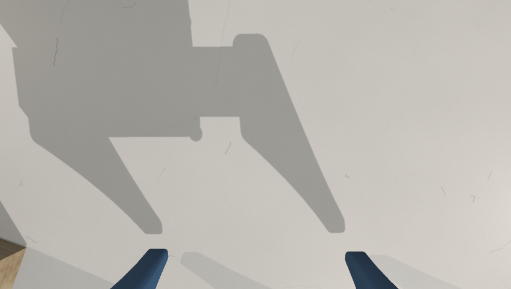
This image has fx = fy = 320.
**Question:** How far laterally do the gripper fingers have to travel to be aligned with the spot at <159, 223>, in cm? Reply in plain English.
**Answer:** Maybe 3.6 cm to the left.

**Question:** how far left-right is the spot at <44, 259> relative to the hand
(in cm) Reply in plain English.
**Answer:** From here, 7.8 cm to the left.

**Question:** Is the closest approach of the TCP's axis to the spot at <328, 208> within 1 cm?
**Answer:** No

**Question:** Teleop check: in the wrist view, should I jog up or down to line up with the spot at <159, 223>, and how far, in cm? Reply in plain English.
**Answer:** Moving 0.7 cm up aligns it.

**Question:** How far forward of the tool tip is the spot at <44, 259>, along the tool axis, in cm? Reply in plain English.
**Answer:** 0.5 cm forward.

**Question:** How far forward is the spot at <159, 223>, measured from the fingertips along where the gripper points, in cm? Reply in plain English.
**Answer:** Close to 0.9 cm.

